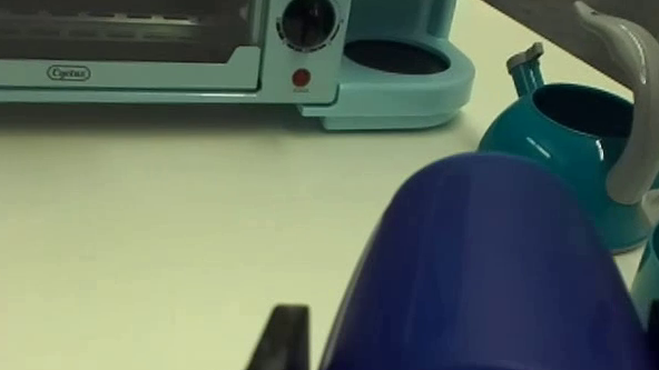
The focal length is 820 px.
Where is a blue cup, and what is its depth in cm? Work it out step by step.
Location: (489, 269)
Edge pixels: (329, 336), (642, 335)
Apparent size = √((642 - 329)² + (336 - 335)²) = 313 px
Physical size ≈ 5.7 cm
Distance from the camera = focal length × physical size / apparent size = 820 × 5.7 / 313 = 14.9 cm
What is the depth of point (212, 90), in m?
0.541
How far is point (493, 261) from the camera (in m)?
0.151
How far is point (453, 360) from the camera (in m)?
0.129
